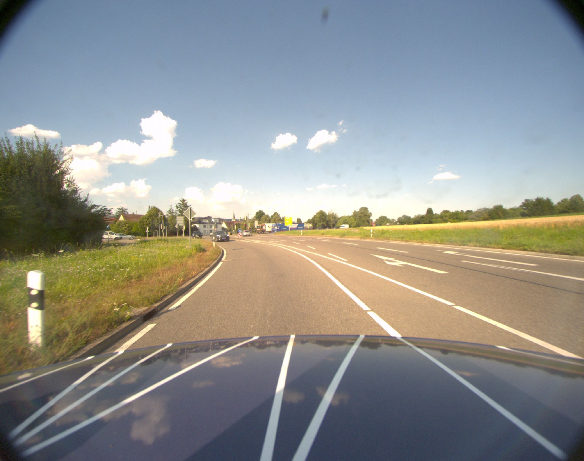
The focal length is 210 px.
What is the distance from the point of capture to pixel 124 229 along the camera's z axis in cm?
6328

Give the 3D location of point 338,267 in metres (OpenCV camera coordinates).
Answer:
(1.85, 1.42, 8.40)

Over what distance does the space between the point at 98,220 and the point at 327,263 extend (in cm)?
2284

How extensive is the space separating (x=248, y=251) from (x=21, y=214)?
1236cm

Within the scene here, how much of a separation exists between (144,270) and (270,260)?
5515 mm

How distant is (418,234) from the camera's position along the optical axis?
52.4 feet

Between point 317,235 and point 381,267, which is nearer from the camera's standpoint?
point 381,267

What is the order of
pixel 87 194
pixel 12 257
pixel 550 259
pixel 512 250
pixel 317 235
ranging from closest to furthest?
pixel 550 259 < pixel 512 250 < pixel 12 257 < pixel 87 194 < pixel 317 235

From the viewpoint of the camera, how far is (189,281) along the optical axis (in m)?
6.49

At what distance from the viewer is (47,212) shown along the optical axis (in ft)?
50.5

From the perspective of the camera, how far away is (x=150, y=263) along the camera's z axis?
7.95m

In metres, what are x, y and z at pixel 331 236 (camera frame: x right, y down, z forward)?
(5.78, 0.50, 30.67)

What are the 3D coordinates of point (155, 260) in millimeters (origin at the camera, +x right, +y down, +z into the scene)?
(-5787, 1176, 8639)

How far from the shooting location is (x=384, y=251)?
12794 mm

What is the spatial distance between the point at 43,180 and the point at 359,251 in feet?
78.8

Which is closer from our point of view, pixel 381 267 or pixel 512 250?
pixel 381 267

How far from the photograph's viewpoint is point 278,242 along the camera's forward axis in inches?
1024

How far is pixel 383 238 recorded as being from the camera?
20.0 m

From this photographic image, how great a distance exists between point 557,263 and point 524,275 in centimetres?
272

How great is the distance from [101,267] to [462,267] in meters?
12.1

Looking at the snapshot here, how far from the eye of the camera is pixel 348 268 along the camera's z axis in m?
8.14

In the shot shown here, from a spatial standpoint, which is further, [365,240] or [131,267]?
[365,240]

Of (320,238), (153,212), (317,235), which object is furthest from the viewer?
(153,212)
